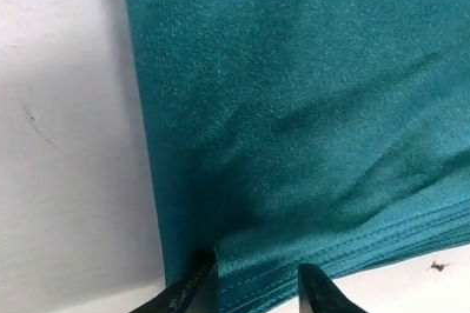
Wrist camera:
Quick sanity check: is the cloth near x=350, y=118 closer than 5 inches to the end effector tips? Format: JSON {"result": true}
